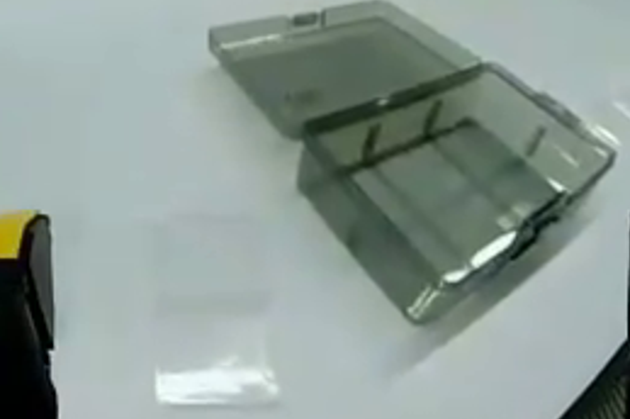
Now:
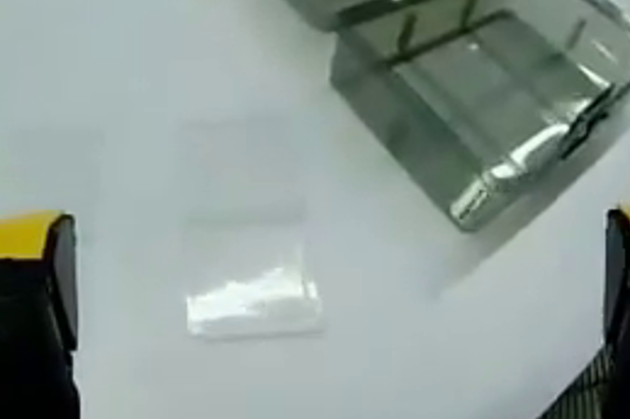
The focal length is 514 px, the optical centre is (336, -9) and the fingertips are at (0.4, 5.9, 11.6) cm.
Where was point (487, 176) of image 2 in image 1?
[438, 279]
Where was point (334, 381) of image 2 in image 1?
out of view
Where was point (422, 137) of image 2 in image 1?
[378, 240]
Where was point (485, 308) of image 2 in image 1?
[433, 393]
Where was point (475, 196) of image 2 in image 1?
[426, 295]
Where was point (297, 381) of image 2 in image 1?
out of view
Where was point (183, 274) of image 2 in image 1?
[154, 351]
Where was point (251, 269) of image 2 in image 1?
[217, 352]
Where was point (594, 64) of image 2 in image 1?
[554, 169]
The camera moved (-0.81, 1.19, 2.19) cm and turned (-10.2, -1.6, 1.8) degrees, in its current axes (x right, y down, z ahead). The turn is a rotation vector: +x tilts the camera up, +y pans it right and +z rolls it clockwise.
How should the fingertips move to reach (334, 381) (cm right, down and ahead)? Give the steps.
In image 1: out of view, so can't triangulate
Depth by eye: about 14.6 cm
Right of the camera: about -0.1 cm
Down from the camera: about 14.0 cm
From the fingertips = (right, down, depth) - fingertips = (-0.1, 14.0, 14.6) - (0.4, 5.9, 11.6) = (-0.5, 8.1, 3.0) cm
Is that point where the fingertips would close? no
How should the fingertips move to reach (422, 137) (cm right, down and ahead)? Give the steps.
In image 1: (378, 240)
Lens distortion: significant, but it mostly cancels in the depth
Without the rotation = (378, 240) rotated by (10.2, 1.6, -1.8) degrees = (395, 134)
Shift in x = 395 - 422 = -27 px
Pixels from centre = 395 - 336 = 59 px
Depth = (focal length * move right - pixels from centre * move ahead) / shift = (514 * (-0.81) - 59 * 2.19) / (-27) = (-416.34 - 129.21) / (-27) = -545.55 / (-27) = 20.2 cm
Right of the camera: about 3.5 cm
Down from the camera: about 6.0 cm
From the fingertips = (right, down, depth) - fingertips = (3.5, 6.0, 20.2) - (0.4, 5.9, 11.6) = (3.1, 0.1, 8.6) cm
Is that point where the fingertips would close? no
